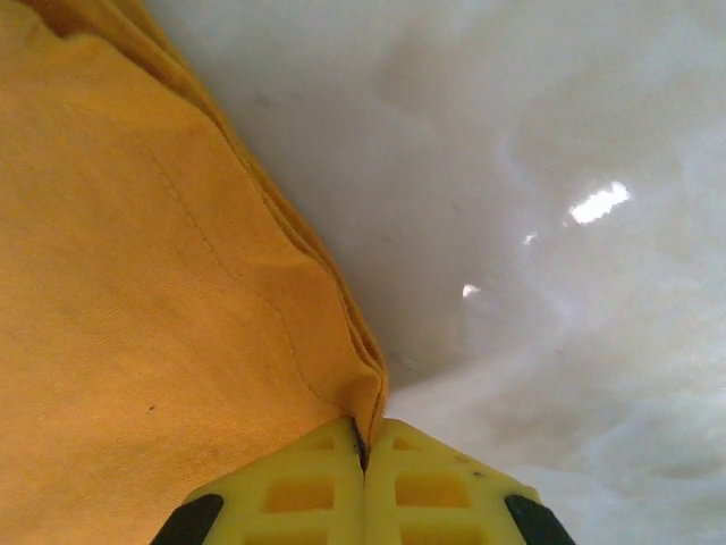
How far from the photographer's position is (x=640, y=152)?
75 mm

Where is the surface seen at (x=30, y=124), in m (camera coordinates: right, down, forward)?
(-0.057, -0.026, 0.076)

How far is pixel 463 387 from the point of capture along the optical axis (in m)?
0.10

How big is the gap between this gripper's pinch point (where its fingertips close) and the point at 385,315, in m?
0.03

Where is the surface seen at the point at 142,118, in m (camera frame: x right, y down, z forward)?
(-0.037, -0.027, 0.075)

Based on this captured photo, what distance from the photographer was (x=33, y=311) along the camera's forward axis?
9.2 centimetres

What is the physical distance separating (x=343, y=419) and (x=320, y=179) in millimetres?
49

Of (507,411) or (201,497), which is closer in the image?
(201,497)

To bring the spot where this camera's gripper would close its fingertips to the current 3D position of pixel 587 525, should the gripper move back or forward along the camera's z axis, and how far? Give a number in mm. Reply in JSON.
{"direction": "forward", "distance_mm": 27}

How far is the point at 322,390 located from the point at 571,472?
0.223ft

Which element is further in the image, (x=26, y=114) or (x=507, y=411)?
(x=507, y=411)

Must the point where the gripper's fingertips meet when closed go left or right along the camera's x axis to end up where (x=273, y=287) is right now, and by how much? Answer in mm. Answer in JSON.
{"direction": "left", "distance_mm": 18}

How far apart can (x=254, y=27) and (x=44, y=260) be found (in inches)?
2.40

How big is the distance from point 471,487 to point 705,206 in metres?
0.06

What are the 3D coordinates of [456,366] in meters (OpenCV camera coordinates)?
(0.021, 0.020, 0.098)

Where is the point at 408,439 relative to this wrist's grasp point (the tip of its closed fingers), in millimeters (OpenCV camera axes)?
(8, -6, -12)

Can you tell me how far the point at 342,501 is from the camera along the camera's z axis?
2.44 inches

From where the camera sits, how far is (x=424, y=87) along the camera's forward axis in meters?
0.07

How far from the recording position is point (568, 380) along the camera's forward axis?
0.10 metres

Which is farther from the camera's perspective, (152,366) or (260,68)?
(152,366)

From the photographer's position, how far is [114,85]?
0.07 meters

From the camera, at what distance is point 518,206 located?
3.18 inches

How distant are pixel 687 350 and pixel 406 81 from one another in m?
0.08

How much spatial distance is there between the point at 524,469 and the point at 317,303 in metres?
0.07

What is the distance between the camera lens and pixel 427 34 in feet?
0.23
